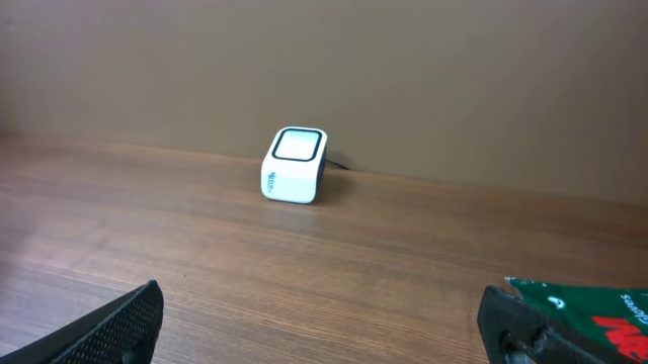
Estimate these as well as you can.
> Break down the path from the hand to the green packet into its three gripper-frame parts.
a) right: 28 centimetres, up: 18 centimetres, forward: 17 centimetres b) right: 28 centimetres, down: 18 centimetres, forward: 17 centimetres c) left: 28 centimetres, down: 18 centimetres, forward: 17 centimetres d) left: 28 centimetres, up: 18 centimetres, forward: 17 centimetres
b
